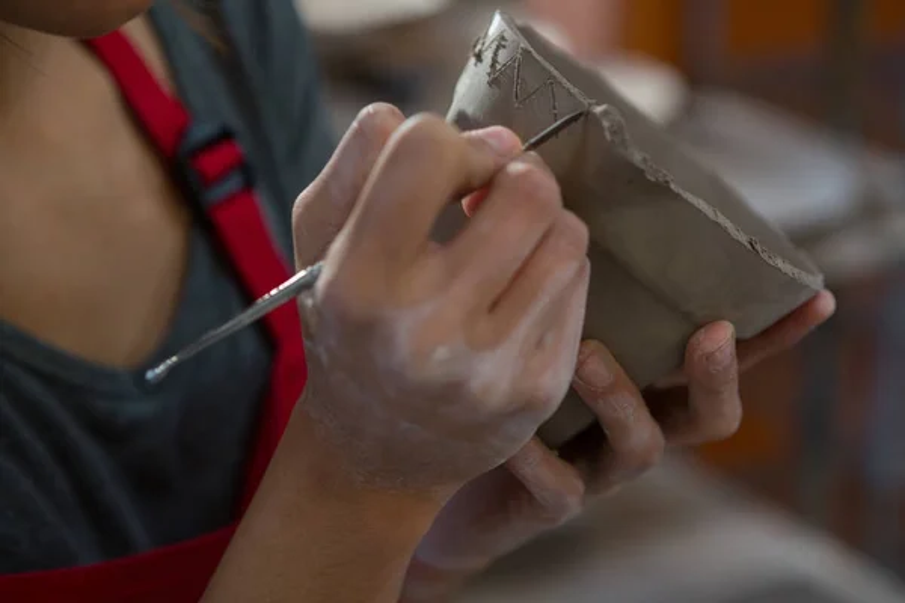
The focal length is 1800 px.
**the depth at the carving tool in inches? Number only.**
18.9

